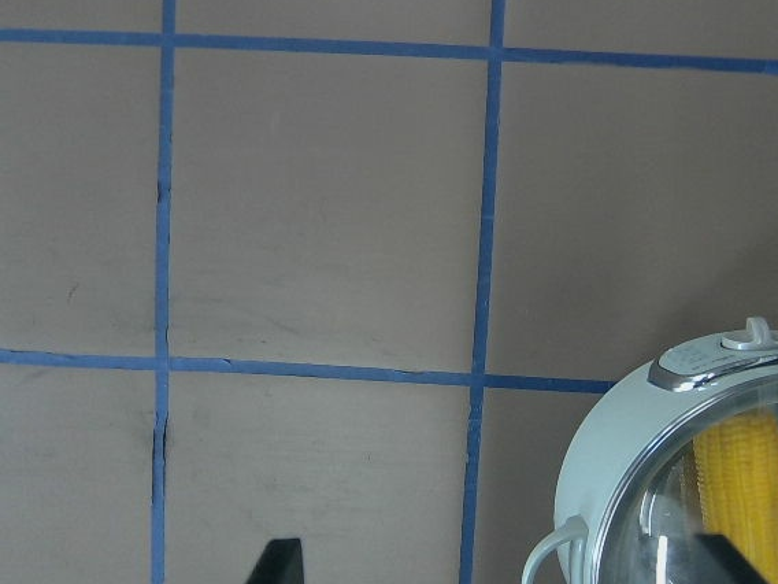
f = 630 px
<question>Where's the pot at pixel (617, 446) relative to the claw, left or right?
A. right B. left</question>
<answer>A. right</answer>
<question>Would the hand remain short of the pot at pixel (617, 446) following a 50 centimetres forward move along its axis?
A. No B. Yes</question>
<answer>A. No</answer>
